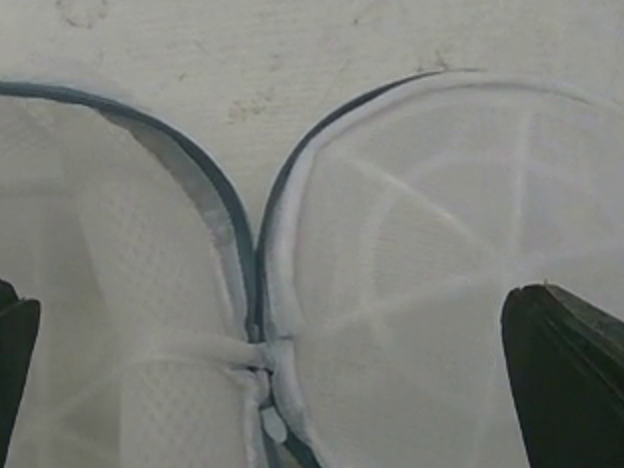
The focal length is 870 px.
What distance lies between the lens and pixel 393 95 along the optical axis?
30.1 centimetres

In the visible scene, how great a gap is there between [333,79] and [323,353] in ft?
0.37

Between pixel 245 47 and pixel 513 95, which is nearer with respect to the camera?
pixel 513 95

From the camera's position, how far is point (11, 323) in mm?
141

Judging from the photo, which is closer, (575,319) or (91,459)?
(575,319)

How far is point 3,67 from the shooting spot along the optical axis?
1.132 feet

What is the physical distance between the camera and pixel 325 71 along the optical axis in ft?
1.08

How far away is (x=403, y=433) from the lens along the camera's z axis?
259 mm

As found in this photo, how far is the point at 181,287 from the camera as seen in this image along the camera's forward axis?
23.5 centimetres

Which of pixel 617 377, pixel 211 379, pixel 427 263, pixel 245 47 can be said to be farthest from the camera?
pixel 245 47

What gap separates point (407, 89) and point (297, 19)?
0.205 ft

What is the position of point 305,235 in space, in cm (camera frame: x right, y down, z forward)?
(-0.2, 0.0, 28.1)

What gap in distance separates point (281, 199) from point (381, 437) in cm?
8.5

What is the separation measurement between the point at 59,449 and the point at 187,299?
0.09 meters

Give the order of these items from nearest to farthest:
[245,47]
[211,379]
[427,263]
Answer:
[211,379], [427,263], [245,47]

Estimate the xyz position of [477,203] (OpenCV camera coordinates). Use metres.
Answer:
(0.053, -0.010, 0.284)

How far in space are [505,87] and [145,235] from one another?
0.14m

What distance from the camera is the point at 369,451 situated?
25.8cm

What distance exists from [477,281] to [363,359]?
0.138ft

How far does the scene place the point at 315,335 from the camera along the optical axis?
0.875 ft

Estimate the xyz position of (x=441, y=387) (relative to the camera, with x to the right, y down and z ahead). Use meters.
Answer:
(0.038, 0.045, 0.260)

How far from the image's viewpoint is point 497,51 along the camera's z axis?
1.061ft
